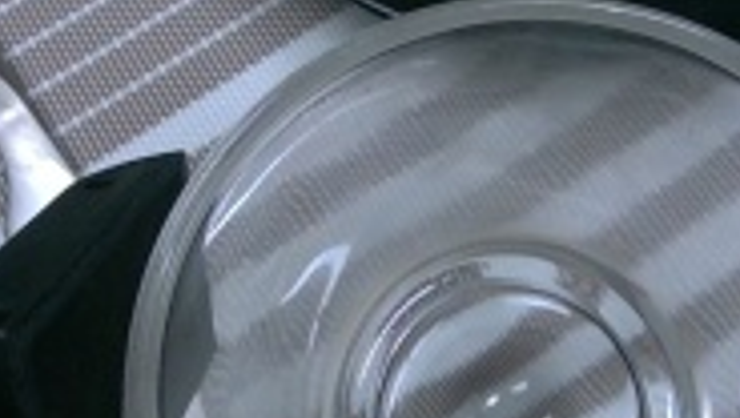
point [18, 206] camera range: 205 mm.
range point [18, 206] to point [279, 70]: 67 mm.
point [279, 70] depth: 208 mm.
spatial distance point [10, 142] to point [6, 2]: 40 mm.
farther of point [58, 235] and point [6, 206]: Point [6, 206].
